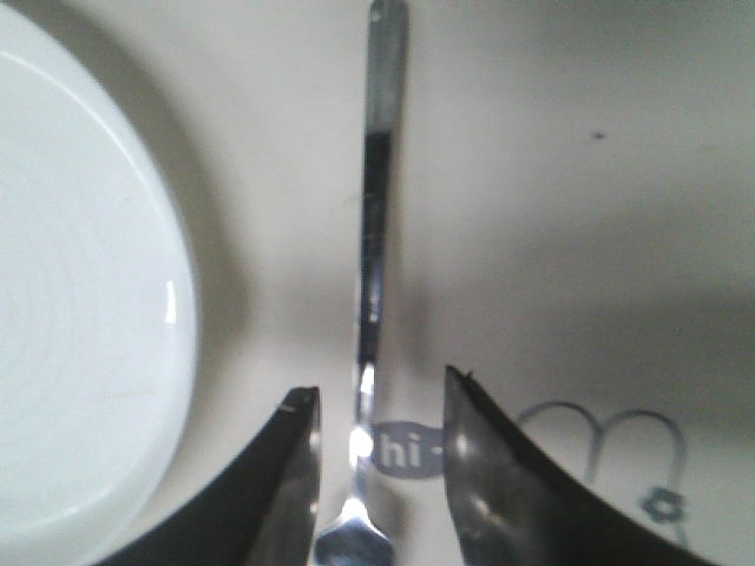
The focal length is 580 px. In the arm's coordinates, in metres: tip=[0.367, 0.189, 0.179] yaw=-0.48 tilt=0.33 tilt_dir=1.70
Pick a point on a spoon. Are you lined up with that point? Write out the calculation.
Spoon: pixel (349, 541)
Going straight down, the gripper lands at: (420, 363)
Offset right in the image: about -0.020 m
Offset up in the image: about -0.050 m
Image right, in the arm's axes = (cos(yaw), sin(yaw)) = (cos(-0.48), sin(-0.48)) = (0.887, -0.462)
Image up, in the arm's axes = (-sin(yaw), cos(yaw)) = (0.462, 0.887)
Move = offset right * image right + offset up * image up = -0.020 * (0.887, -0.462) + (-0.050) * (0.462, 0.887) = (-0.041, -0.035) m
New position = tip + move = (0.367, 0.189) + (-0.041, -0.035) = (0.326, 0.154) m
Length of the move = sqrt((-0.041)^2 + (-0.035)^2) = 0.054 m
Lined up (within 0.02 m)? 0.054 >= 0.02, so no
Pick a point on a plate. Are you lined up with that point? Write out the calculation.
Plate: pixel (98, 305)
Going straight down, the gripper lands at: (420, 363)
Offset right in the image: about -0.096 m
Offset up in the image: about 0.017 m
Image right, in the arm's axes = (cos(yaw), sin(yaw)) = (cos(-0.48), sin(-0.48)) = (0.887, -0.462)
Image up, in the arm's axes = (-sin(yaw), cos(yaw)) = (0.462, 0.887)
Move = offset right * image right + offset up * image up = -0.096 * (0.887, -0.462) + 0.017 * (0.462, 0.887) = (-0.077, 0.059) m
New position = tip + move = (0.367, 0.189) + (-0.077, 0.059) = (0.290, 0.248) m
Length of the move = sqrt((-0.077)^2 + 0.059^2) = 0.097 m
Lined up (within 0.02 m)? 0.097 >= 0.02, so no
